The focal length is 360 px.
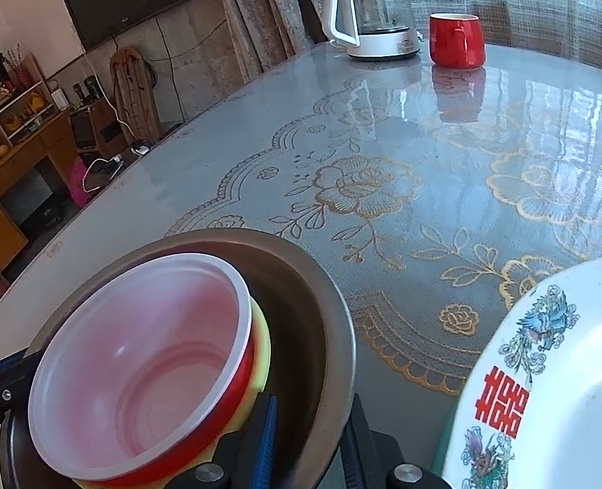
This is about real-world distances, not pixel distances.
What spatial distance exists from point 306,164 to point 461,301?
0.647 ft

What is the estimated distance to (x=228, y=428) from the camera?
0.331 ft

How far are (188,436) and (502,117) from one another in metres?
0.41

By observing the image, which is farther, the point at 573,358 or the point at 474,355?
the point at 474,355

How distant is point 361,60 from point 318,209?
448 millimetres

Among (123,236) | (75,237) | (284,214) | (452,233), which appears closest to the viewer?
(452,233)

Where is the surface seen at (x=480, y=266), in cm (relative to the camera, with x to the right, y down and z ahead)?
(10.7, 1.0, 19.9)

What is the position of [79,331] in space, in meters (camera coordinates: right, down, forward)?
(-0.109, 0.038, 0.151)

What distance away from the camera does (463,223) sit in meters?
0.23

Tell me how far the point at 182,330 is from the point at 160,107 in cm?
182.3

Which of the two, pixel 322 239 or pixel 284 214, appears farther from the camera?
pixel 284 214

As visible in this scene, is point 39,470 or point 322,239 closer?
point 39,470

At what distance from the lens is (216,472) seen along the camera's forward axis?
0.227 ft

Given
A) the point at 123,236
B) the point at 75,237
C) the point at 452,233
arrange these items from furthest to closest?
1. the point at 75,237
2. the point at 123,236
3. the point at 452,233

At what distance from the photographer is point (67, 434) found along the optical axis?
11.6 centimetres

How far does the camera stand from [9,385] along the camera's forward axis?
11.9 cm

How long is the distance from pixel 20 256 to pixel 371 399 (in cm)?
285.3

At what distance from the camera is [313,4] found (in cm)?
89.0

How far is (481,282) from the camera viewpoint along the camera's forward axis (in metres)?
0.19

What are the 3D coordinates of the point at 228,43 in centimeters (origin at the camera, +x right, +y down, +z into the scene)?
(-28.9, -83.0, 130.0)

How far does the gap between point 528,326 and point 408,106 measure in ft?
1.13

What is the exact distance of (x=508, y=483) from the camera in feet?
0.26

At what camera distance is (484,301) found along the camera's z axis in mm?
181
